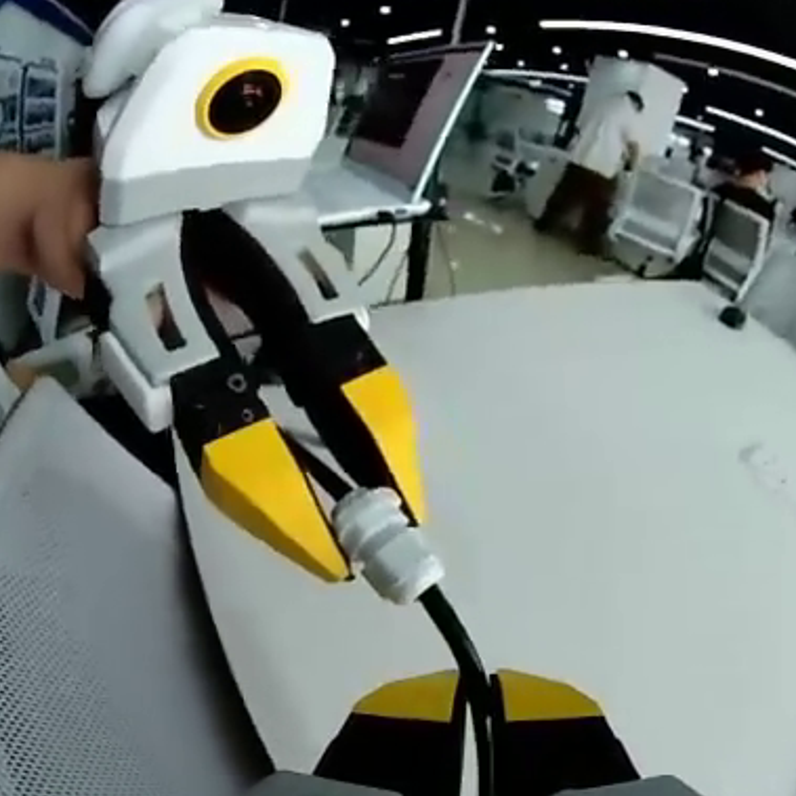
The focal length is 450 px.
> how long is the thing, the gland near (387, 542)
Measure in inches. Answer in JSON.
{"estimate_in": 1.3}
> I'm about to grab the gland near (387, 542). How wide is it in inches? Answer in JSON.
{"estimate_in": 0.7}
